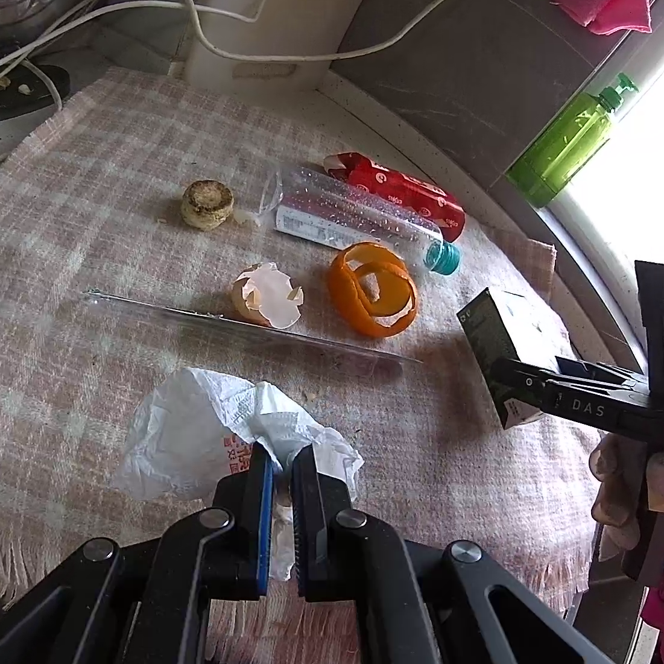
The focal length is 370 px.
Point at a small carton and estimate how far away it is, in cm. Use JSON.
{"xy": [500, 323], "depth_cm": 24.5}
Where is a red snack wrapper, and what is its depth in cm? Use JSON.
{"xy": [353, 168], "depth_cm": 29.5}
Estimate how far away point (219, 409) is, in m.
0.111
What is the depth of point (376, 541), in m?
0.070
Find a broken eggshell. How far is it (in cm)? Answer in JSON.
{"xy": [266, 298], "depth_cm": 22.2}
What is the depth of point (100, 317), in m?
0.198
